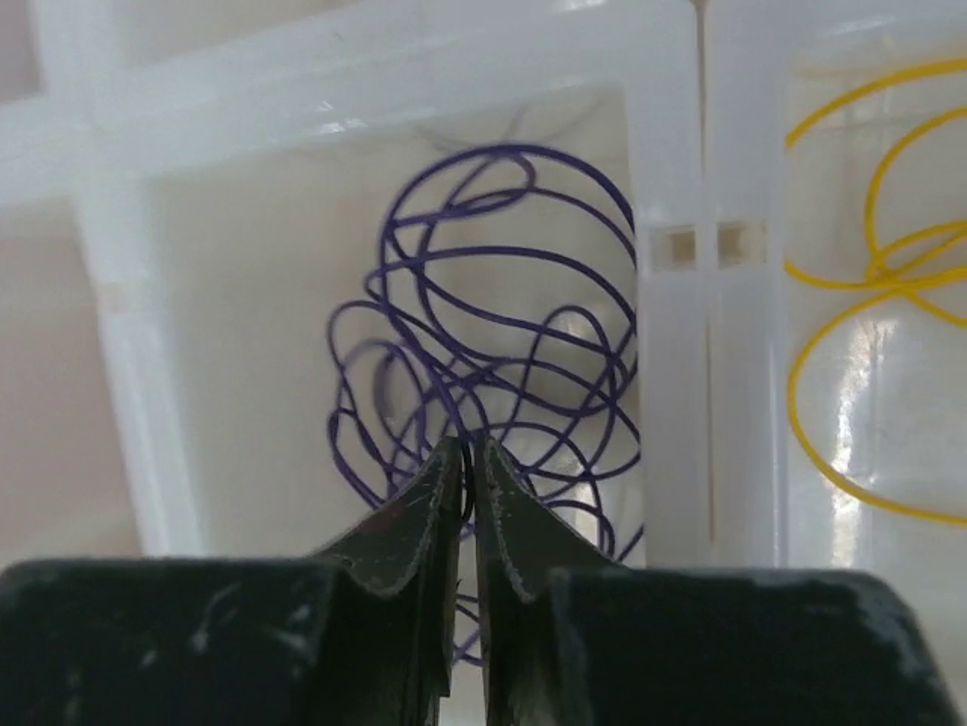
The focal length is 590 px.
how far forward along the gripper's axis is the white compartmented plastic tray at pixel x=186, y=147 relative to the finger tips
2.8 centimetres
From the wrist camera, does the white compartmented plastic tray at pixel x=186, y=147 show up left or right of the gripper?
left
